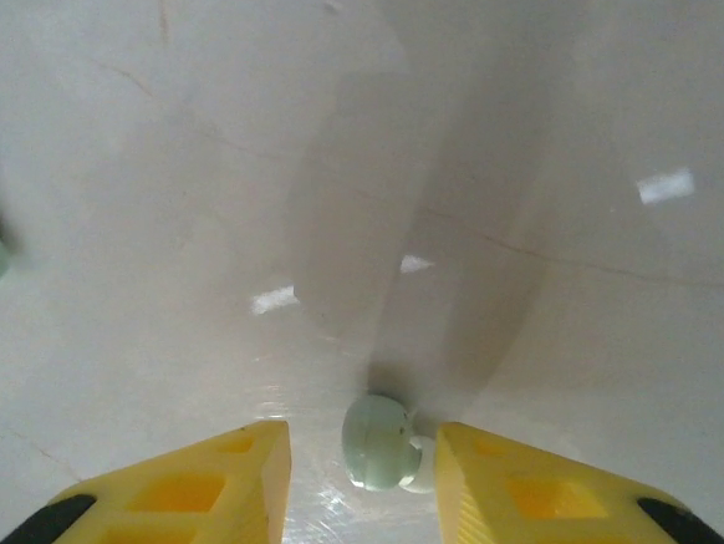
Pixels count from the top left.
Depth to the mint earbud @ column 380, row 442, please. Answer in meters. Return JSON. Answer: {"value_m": 0.102}
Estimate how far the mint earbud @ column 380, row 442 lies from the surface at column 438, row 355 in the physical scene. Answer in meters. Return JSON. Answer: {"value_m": 0.023}
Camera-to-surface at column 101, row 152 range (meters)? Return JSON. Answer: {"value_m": 0.086}
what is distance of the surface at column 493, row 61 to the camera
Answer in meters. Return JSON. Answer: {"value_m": 0.067}
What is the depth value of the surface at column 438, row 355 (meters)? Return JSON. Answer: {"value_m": 0.097}
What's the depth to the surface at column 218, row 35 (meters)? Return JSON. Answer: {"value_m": 0.071}
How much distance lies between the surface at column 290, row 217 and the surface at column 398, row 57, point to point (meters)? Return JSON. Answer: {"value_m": 0.032}
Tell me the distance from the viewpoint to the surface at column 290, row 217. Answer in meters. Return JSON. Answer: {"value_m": 0.086}
